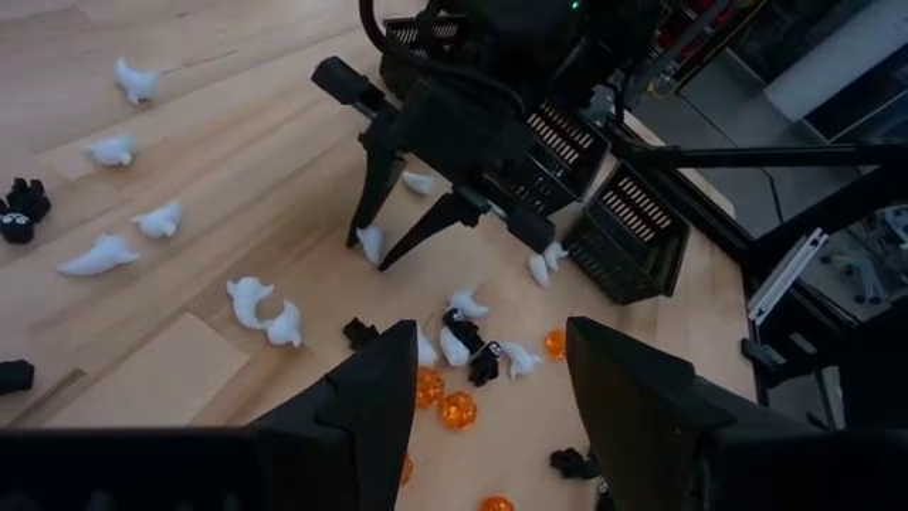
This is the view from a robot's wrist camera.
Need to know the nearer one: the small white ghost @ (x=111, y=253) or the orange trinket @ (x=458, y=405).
Comparing the small white ghost @ (x=111, y=253) and the orange trinket @ (x=458, y=405), the smaller distance from the camera belongs to the small white ghost.
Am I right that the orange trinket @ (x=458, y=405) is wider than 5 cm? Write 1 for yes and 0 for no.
0
